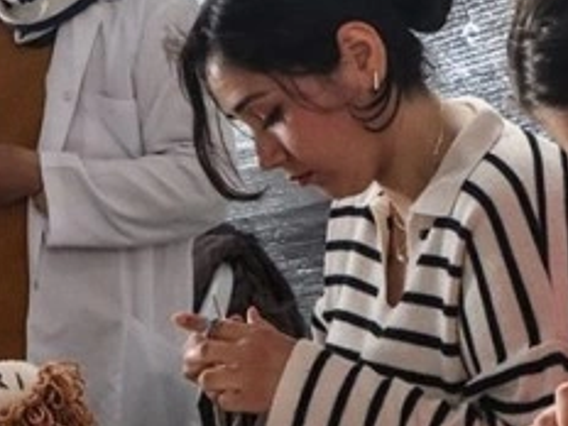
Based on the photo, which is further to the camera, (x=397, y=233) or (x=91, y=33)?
(x=91, y=33)

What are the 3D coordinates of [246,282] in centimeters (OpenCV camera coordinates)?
(-6, 11, 259)

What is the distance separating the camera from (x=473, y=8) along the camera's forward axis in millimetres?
2222

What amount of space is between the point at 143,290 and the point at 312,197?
69 centimetres

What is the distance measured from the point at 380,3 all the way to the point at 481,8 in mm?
823

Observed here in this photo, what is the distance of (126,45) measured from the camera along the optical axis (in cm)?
206

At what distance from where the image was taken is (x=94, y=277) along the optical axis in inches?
79.7

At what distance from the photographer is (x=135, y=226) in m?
1.99

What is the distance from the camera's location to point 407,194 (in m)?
1.44

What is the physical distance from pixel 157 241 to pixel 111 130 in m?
0.15

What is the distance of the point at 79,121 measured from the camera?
204 cm

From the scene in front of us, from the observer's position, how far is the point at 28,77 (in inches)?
82.3

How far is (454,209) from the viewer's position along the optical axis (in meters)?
1.33

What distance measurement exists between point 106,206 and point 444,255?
2.39 ft

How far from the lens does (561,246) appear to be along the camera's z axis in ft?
4.26

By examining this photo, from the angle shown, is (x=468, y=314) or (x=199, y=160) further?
(x=199, y=160)

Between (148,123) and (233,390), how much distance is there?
2.57 feet

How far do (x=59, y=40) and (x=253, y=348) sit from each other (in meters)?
0.87

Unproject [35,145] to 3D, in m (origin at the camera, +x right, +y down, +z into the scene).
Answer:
(-0.32, -0.09, 2.05)

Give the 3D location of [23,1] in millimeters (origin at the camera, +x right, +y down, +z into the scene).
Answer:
(-338, -276, 2092)

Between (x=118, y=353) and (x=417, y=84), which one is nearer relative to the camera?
(x=417, y=84)
